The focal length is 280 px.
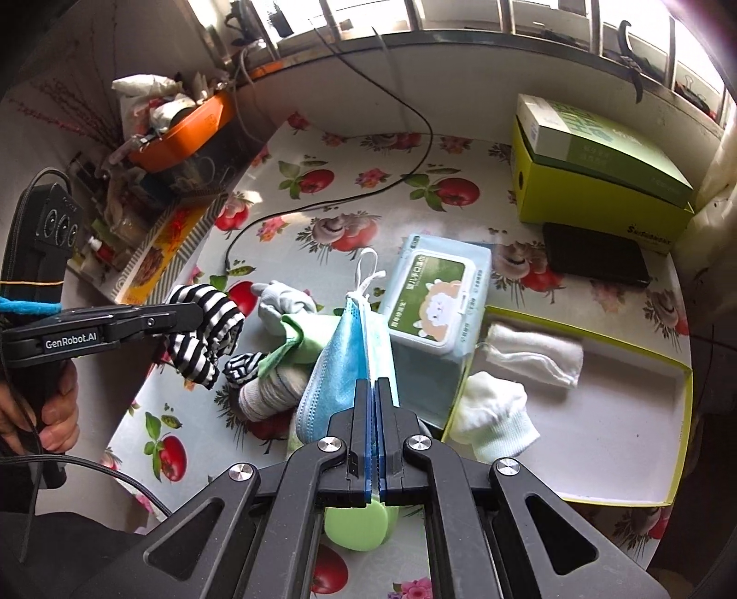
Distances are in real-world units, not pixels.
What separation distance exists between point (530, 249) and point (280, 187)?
0.43 metres

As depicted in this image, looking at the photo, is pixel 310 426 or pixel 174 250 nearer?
pixel 310 426

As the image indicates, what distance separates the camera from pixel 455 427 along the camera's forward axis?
0.702ft

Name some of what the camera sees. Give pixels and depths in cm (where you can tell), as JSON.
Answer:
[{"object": "tray", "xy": [636, 415]}, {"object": "striped sock", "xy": [207, 337], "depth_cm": 17.5}]

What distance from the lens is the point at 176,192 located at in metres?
0.57

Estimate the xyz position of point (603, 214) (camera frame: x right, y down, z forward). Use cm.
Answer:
(30.1, -12.7, 25.3)

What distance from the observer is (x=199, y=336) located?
0.17 m

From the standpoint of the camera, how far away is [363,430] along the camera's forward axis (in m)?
0.09

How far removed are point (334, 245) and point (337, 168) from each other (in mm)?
196

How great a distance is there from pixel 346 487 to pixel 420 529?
0.690ft

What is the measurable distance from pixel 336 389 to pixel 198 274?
408 mm

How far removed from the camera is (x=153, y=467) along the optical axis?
286 millimetres

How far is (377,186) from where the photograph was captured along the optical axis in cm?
41.9

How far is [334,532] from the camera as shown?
0.17m

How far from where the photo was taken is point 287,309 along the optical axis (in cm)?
28.9

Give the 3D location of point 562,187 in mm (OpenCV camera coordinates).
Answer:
(229, -148, 252)

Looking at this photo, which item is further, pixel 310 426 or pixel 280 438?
pixel 280 438

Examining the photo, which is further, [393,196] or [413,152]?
[413,152]
